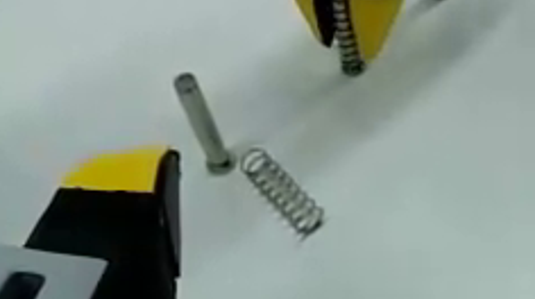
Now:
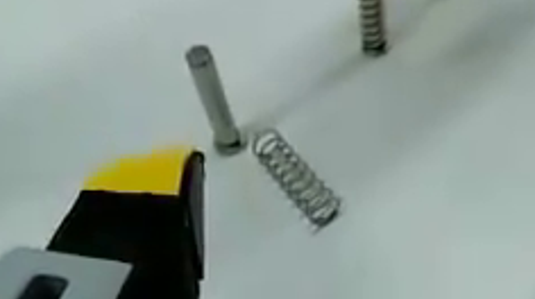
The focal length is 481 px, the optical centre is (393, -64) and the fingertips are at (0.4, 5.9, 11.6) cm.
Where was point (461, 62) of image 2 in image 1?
[440, 74]
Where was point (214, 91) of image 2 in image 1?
[202, 115]
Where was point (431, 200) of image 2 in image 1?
[411, 207]
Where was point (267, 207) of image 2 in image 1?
[255, 220]
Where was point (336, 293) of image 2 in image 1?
[322, 297]
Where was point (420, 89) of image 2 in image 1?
[401, 103]
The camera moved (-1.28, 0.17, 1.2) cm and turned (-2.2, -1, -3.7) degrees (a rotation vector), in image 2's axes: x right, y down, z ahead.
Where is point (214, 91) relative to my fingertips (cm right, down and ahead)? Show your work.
In image 1: (202, 115)
Lens distortion: too large to triangulate
Depth by eye ≈ 19.0 cm
Right of the camera ≈ -7.7 cm
Down from the camera ≈ 6.7 cm
Offset = (right, down, depth) - fingertips = (-7.7, 6.7, 19.0) - (0.4, 5.9, 11.6) = (-8.1, 0.8, 7.4) cm
Between the fingers? no
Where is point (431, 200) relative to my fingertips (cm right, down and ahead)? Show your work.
In image 1: (411, 207)
Lens distortion: too large to triangulate
Depth by eye ≈ 17.8 cm
Right of the camera ≈ 1.6 cm
Down from the camera ≈ 11.0 cm
Offset = (right, down, depth) - fingertips = (1.6, 11.0, 17.8) - (0.4, 5.9, 11.6) = (1.2, 5.1, 6.2) cm
Between the fingers? no
